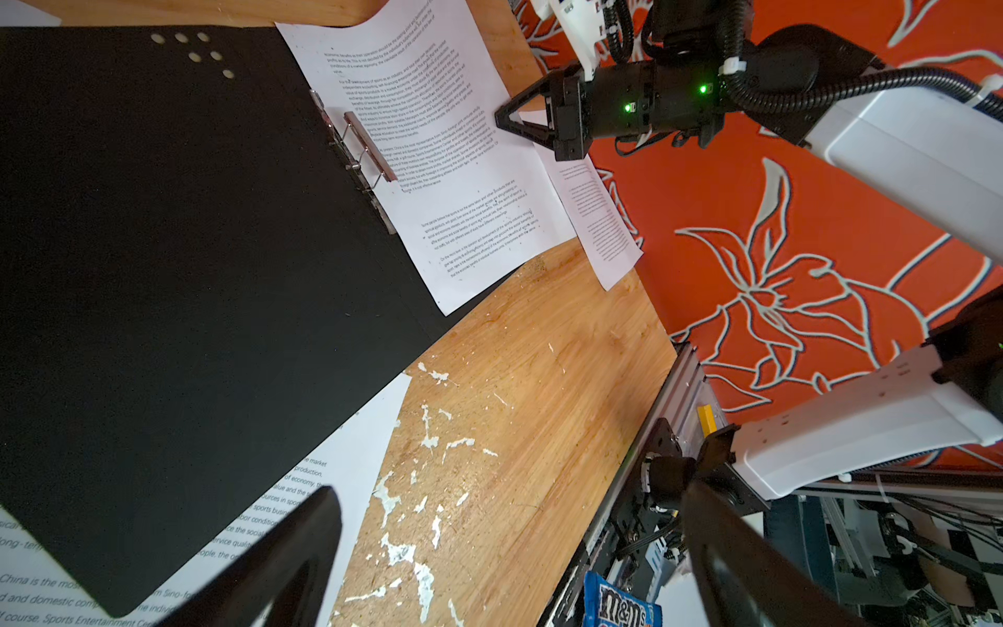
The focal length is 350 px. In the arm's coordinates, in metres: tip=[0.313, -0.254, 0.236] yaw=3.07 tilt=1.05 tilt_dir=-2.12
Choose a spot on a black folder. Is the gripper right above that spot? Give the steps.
Black folder: at (217, 303)
Going straight down, the gripper lands at: (312, 481)
Error right in the picture ~ -0.082 m
Error up in the picture ~ 0.105 m
Picture right, in the arm's axes = (cos(yaw), sin(yaw)) = (cos(3.07), sin(3.07)) = (-0.997, 0.072)
Picture up, in the arm's axes = (-sin(yaw), cos(yaw)) = (-0.072, -0.997)
Move = error right * picture right + error up * picture up = -0.082 * (-0.997, 0.072) + 0.105 * (-0.072, -0.997) = (0.074, -0.111) m
Target = tip + move = (0.313, -0.254) + (0.074, -0.111) = (0.387, -0.365) m
Distance to move = sqrt(0.074**2 + (-0.111)**2) = 0.133 m
Lined up (within 0.02 m)? 0.133 >= 0.02, so no
